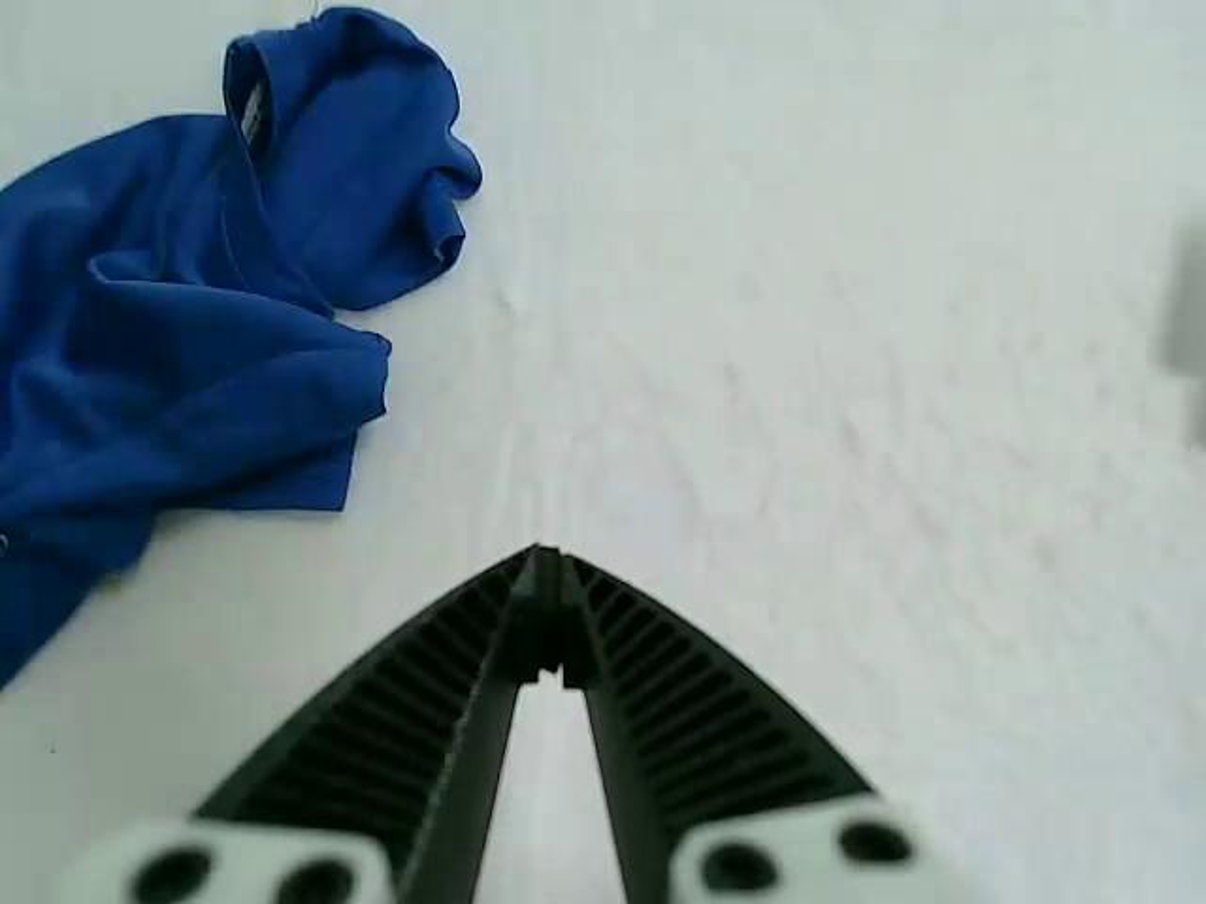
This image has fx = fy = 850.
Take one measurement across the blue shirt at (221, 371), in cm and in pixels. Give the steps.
True size ~ 15.3 cm
Endpoints: (100, 138), (293, 508)
Size in pixels = sqrt((293 - 100)**2 + (508 - 138)**2) = 417 px
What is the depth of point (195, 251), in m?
0.292
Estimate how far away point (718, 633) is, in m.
0.275
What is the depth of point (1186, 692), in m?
0.255
